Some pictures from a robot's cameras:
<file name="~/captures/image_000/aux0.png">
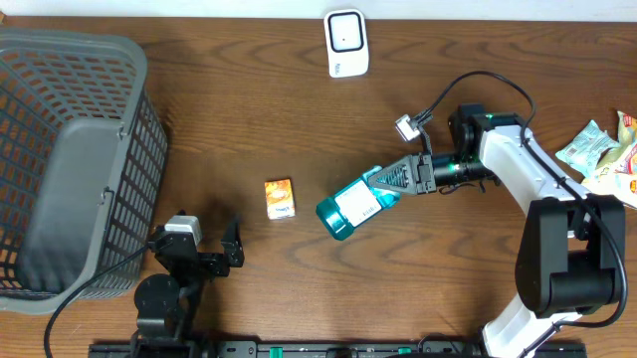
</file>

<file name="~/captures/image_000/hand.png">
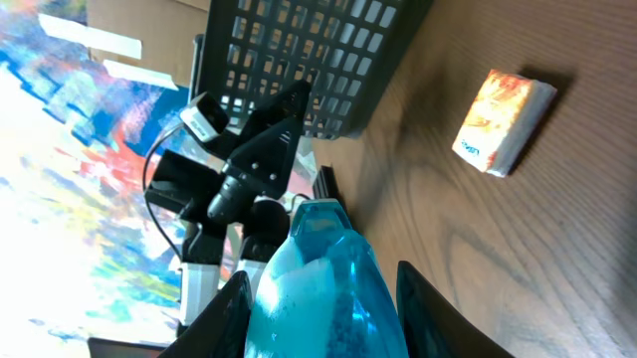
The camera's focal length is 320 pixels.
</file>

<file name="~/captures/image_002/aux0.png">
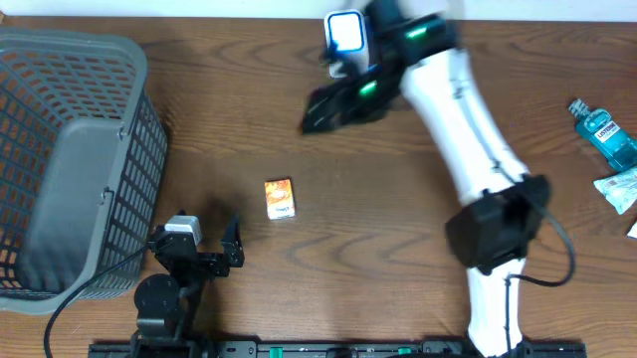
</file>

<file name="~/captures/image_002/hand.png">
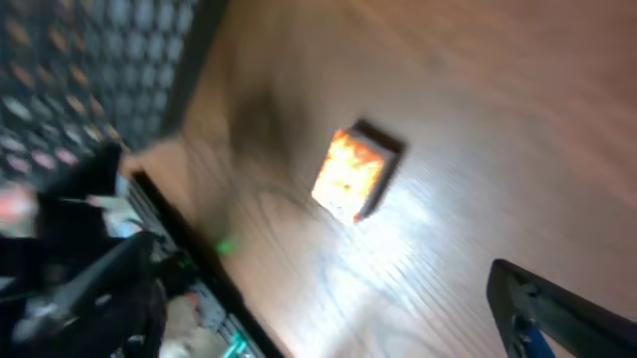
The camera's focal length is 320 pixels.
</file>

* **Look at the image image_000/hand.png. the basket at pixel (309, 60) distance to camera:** 44 cm
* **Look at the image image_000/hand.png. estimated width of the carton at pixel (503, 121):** 5 cm
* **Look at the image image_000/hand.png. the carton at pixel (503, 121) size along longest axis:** 7 cm
